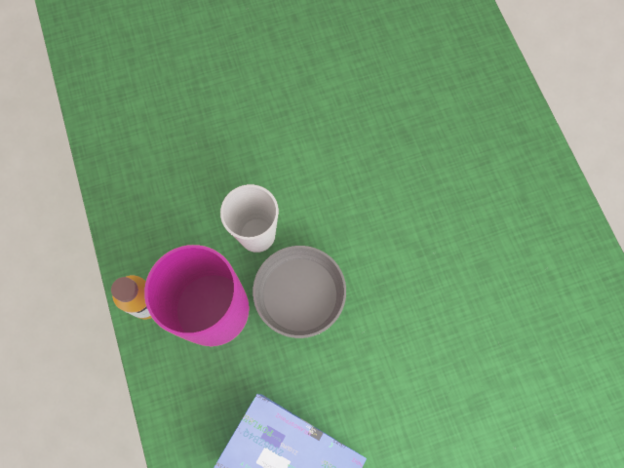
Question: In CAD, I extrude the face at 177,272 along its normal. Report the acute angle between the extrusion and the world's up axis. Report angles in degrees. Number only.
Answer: 89

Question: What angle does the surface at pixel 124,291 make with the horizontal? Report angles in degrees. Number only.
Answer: 0

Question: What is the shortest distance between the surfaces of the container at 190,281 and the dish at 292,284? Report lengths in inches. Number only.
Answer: 0.4

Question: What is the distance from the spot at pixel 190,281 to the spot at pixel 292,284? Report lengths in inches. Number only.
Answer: 5.7

